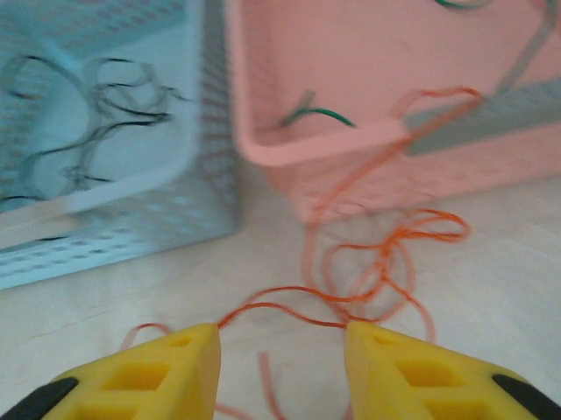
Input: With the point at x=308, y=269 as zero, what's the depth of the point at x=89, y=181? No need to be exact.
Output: 3 inches
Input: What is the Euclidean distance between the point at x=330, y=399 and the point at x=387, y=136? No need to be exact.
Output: 5 inches
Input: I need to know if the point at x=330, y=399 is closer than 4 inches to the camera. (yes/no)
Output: no
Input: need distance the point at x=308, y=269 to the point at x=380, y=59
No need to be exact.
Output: 7 inches
